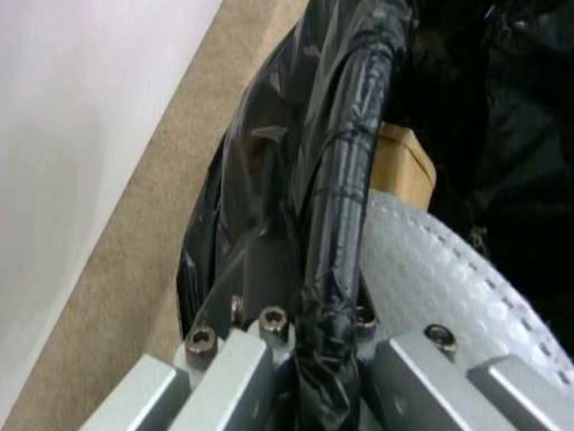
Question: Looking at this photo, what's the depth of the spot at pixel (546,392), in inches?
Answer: Roughly 2.9 inches.

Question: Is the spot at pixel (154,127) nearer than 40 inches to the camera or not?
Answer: Yes.

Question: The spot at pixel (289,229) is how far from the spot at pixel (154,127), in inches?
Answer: Roughly 21.4 inches.

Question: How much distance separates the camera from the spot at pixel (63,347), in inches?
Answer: Roughly 16.8 inches.

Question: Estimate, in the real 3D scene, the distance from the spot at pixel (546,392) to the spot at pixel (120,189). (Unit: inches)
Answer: Roughly 20.8 inches.

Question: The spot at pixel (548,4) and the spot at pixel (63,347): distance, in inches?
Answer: Roughly 19.9 inches.

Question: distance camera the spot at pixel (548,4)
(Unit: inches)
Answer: Roughly 6.7 inches.

